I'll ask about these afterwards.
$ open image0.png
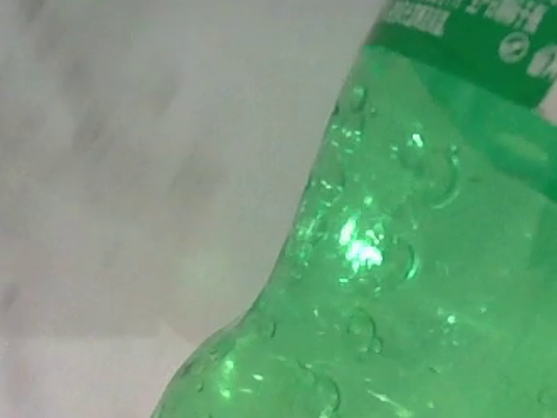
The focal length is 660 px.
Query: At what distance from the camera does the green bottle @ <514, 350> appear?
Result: About 5.5 centimetres.
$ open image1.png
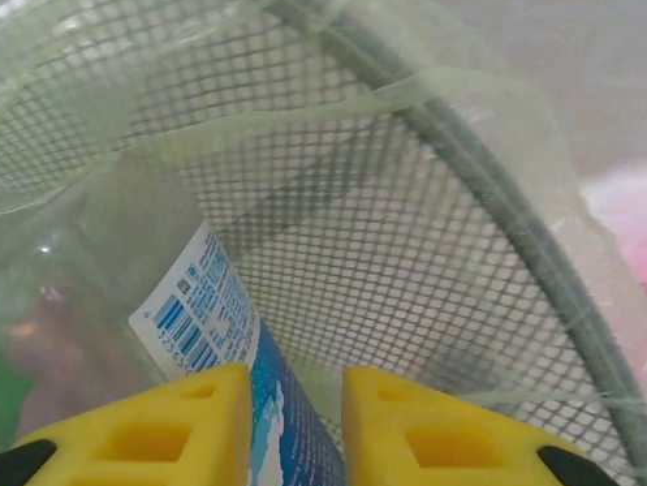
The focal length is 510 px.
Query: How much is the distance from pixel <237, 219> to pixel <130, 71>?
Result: About 4.9 centimetres.
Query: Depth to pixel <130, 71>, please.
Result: About 9.2 centimetres.
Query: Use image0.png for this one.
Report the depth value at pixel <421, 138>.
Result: About 6.0 centimetres.
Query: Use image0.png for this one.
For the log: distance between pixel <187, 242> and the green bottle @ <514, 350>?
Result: About 6.9 centimetres.
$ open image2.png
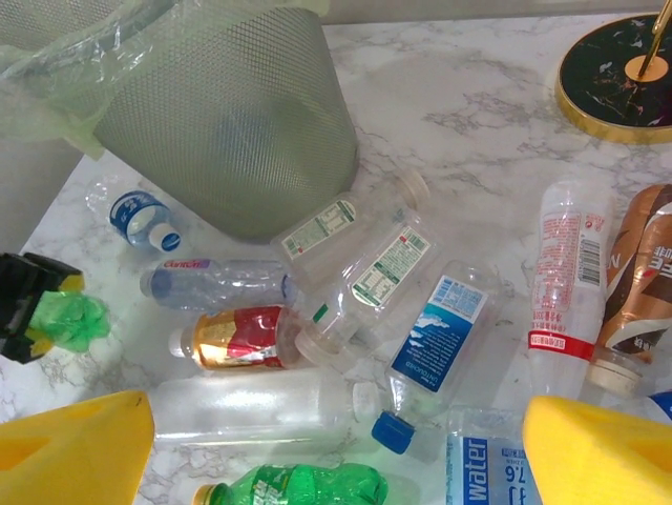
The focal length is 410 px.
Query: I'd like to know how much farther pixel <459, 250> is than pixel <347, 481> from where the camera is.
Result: About 9.5 centimetres.
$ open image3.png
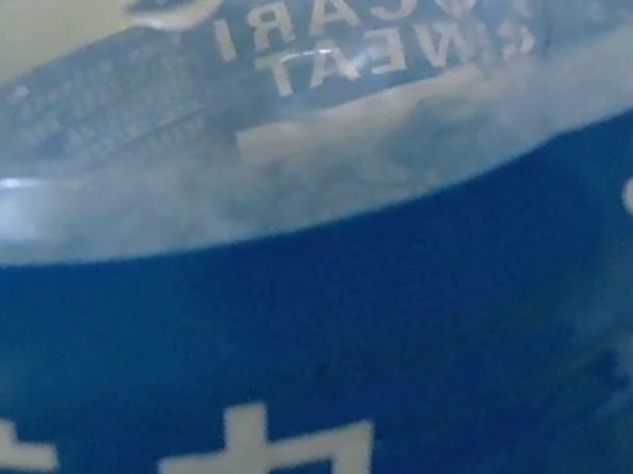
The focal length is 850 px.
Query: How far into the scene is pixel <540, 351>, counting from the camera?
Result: About 5.6 centimetres.
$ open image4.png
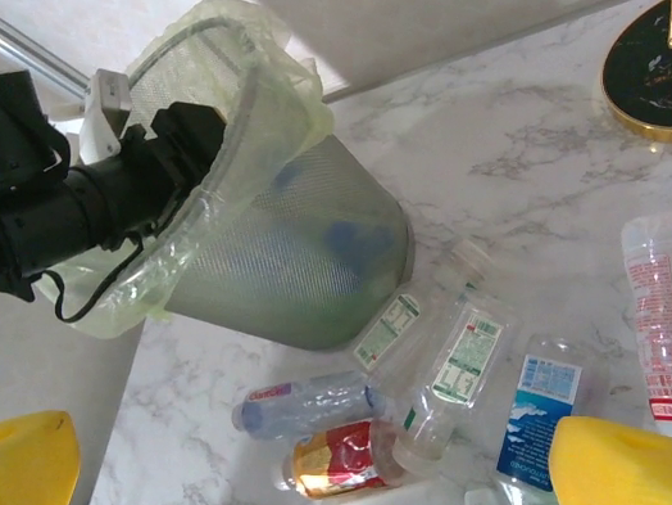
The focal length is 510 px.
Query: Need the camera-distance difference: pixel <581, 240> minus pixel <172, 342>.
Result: About -30.0 centimetres.
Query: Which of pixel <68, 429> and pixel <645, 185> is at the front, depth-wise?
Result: Pixel <68, 429>.
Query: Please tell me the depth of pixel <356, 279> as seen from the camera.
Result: About 48.2 centimetres.
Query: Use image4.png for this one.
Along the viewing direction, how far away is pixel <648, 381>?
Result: About 35.3 centimetres.
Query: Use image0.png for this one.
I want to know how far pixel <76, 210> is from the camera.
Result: About 11.4 centimetres.
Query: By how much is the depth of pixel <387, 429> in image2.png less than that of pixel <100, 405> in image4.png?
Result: 50.3 centimetres.
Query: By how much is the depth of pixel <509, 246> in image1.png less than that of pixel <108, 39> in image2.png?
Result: 11.6 centimetres.
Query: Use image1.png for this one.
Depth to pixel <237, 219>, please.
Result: About 13.0 centimetres.
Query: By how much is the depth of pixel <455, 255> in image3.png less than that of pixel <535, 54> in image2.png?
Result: 42.7 centimetres.
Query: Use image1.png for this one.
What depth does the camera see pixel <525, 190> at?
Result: About 10.5 centimetres.
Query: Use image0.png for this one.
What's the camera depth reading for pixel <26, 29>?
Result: About 10.8 centimetres.
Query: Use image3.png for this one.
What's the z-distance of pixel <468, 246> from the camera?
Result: About 5.5 centimetres.
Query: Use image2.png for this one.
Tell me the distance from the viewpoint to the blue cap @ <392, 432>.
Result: About 32.2 centimetres.
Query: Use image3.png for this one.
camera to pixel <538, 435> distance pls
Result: About 5.6 centimetres.
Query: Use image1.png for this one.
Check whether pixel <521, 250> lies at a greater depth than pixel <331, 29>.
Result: Yes.
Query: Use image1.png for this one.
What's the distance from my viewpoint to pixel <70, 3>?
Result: About 8.0 centimetres.
